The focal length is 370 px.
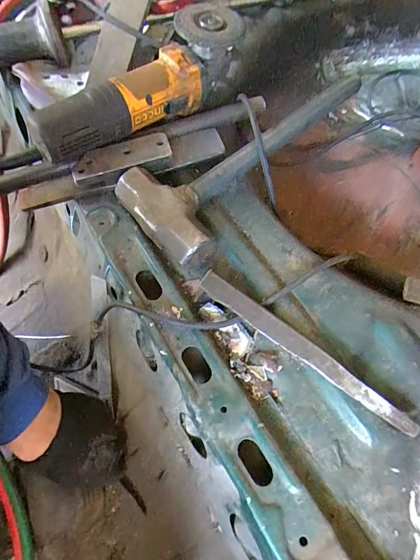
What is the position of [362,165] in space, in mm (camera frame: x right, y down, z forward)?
(250, -188, 602)

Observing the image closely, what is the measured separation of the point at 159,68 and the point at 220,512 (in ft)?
1.619

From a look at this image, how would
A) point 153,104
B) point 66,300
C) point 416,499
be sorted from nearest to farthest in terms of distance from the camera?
point 416,499 → point 153,104 → point 66,300

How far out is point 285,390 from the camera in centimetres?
34.8

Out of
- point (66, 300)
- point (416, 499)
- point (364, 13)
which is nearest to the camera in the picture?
point (416, 499)

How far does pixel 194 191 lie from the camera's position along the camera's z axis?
15.77 inches

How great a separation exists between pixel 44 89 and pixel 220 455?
1.708 ft

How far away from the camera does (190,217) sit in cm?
38.5

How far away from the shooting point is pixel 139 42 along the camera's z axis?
1.706 feet

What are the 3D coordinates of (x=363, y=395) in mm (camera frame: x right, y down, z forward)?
(136, 101, 323)

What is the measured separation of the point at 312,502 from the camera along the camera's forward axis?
11.54 inches

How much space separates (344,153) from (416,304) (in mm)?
341

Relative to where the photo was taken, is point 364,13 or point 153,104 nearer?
point 153,104

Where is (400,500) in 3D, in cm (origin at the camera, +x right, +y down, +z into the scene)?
(15.8, 18.3, 30.4)

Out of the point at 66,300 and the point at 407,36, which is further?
the point at 407,36

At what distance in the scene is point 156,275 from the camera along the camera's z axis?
1.315 feet

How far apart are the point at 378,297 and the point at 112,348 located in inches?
12.59

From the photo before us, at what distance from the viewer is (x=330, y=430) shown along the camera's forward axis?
0.330m

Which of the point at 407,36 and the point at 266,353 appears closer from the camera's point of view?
the point at 266,353

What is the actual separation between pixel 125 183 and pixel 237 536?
373 mm

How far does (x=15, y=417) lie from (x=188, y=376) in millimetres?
179

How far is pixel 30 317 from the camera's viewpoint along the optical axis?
55.9 centimetres

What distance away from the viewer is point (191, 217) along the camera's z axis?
0.384 m
